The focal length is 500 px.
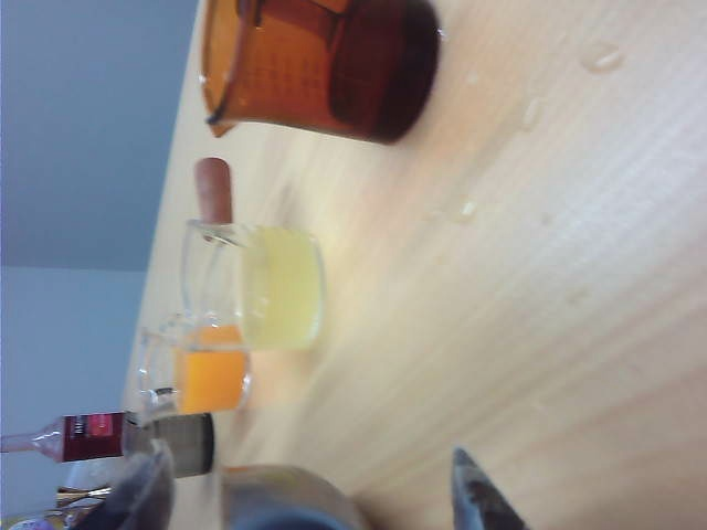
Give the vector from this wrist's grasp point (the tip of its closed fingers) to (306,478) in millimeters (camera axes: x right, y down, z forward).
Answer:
(-9, 34, 72)

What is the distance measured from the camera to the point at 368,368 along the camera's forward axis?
7.46 inches

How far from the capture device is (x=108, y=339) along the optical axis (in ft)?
8.069

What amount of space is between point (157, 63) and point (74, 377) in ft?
4.793

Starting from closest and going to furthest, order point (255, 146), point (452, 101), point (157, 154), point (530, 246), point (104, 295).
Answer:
point (530, 246) → point (452, 101) → point (255, 146) → point (157, 154) → point (104, 295)

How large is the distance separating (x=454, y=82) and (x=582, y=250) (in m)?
0.069

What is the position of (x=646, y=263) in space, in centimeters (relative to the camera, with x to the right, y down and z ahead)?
(5.5, 0.0, 9.7)

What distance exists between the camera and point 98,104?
1.770 meters

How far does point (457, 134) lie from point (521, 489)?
3.82 inches

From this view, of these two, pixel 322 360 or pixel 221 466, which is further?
pixel 221 466

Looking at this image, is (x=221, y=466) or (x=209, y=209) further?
(x=221, y=466)

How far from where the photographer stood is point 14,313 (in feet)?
7.696

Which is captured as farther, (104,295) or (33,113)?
(104,295)

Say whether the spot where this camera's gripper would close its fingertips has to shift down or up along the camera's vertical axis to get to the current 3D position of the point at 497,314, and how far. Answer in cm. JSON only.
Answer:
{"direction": "up", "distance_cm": 2.4}

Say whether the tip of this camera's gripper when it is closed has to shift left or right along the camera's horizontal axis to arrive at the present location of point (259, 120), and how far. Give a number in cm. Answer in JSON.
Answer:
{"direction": "left", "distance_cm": 2.2}

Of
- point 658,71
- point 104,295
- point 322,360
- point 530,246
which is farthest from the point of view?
point 104,295

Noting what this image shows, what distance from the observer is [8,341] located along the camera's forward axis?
2255 millimetres

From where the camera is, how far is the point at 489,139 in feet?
0.448

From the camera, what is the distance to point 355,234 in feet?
0.667

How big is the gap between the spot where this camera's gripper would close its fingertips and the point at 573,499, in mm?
58

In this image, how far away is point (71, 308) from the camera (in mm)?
2471

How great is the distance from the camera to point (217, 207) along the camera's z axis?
0.832ft

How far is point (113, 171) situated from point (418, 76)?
217.8 cm

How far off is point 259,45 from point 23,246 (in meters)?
2.608

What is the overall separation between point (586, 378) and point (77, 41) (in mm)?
1869

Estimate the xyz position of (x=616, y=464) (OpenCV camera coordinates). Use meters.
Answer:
(0.051, 0.040, 0.100)

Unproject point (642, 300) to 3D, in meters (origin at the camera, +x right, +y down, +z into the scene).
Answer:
(0.054, 0.007, 0.097)
